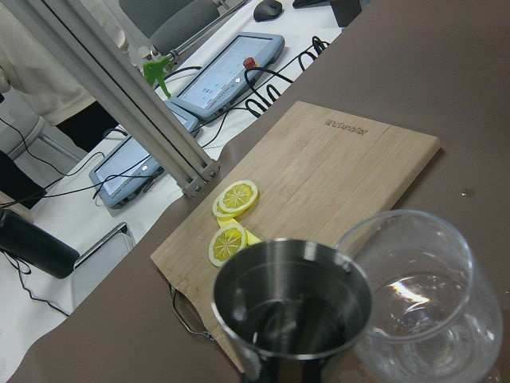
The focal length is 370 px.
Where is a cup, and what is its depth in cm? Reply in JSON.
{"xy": [292, 302], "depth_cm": 18.8}
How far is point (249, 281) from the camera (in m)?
0.182
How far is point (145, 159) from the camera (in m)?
0.895
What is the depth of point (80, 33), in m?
0.416
